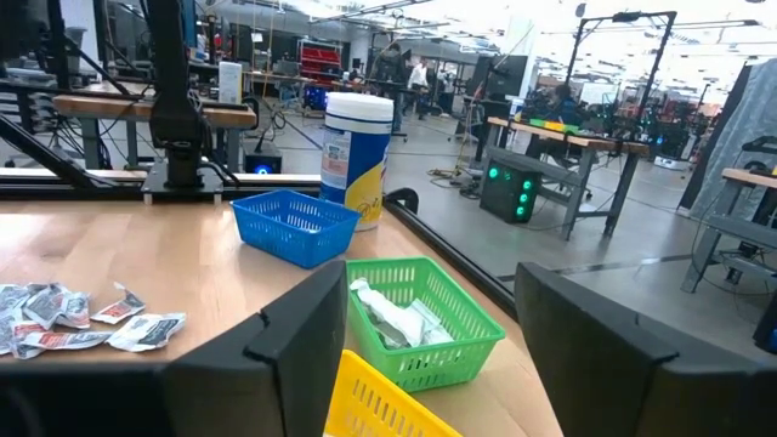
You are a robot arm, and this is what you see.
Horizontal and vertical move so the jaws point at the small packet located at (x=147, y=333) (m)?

Left by 0.234 m, down by 0.169 m

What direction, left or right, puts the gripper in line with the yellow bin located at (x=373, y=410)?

Left

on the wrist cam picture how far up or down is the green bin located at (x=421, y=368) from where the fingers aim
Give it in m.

Down by 0.181 m

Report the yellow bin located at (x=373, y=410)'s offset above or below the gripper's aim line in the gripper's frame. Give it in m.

Down by 0.159 m

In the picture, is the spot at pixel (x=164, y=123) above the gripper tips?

Yes

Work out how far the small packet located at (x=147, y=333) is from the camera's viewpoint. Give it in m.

0.360 m

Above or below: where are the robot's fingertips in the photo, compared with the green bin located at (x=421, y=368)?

Above

